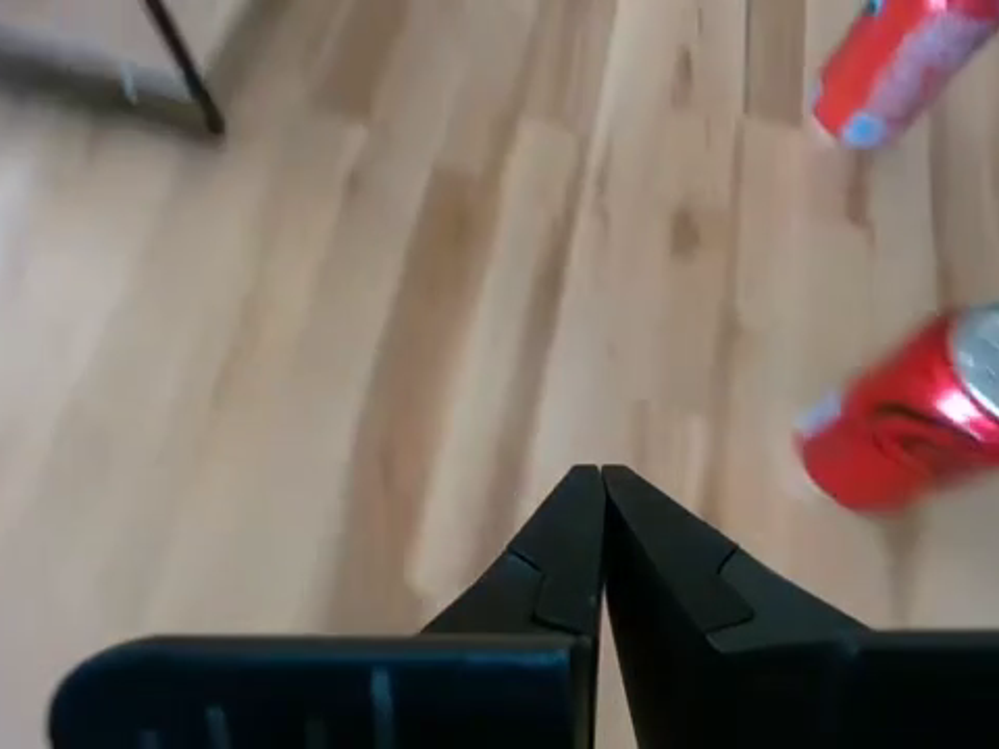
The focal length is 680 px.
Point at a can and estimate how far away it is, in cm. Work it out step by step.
Position in the image: (987, 388)
Edge pixels: (919, 331), (973, 473)
Span in pixels = √((973 - 919)² + (473 - 331)²) = 152 px
Real span ≈ 5.9 cm
Distance = focal length × real span / span in pixels = 680 × 5.9 / 152 = 26.4 cm
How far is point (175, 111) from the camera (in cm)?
38.1
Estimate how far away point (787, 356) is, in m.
0.378
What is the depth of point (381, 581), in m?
0.310
